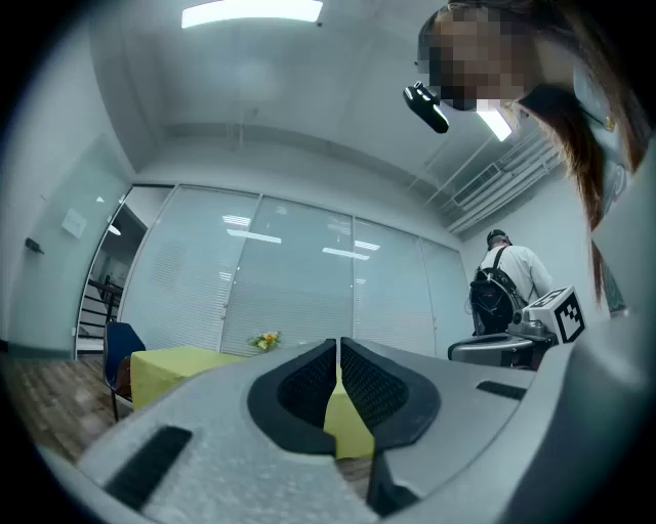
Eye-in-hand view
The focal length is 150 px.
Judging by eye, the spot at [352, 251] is 1.66 m from the camera.
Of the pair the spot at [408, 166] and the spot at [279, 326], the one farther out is the spot at [408, 166].
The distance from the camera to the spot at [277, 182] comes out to 1.70 m.
